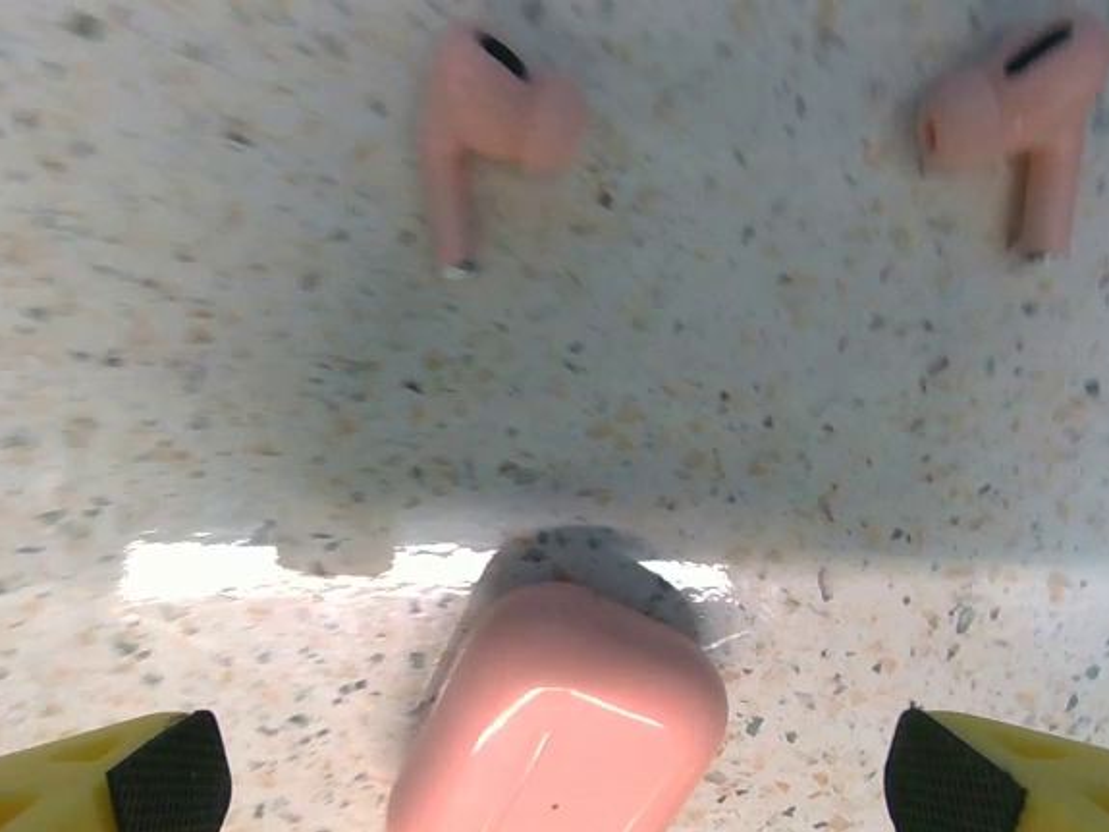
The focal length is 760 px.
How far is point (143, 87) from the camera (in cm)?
10.6
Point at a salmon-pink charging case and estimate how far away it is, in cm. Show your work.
Location: (571, 732)
Endpoints: (436, 704), (671, 821)
Span in the image = √((671 - 436)² + (821 - 704)²) = 263 px
Actual span ≈ 4.2 cm
Distance = focal length · actual span / span in the image = 760 · 4.2 / 263 = 12.1 cm
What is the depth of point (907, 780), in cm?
8.9
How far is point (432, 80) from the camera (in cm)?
10.0
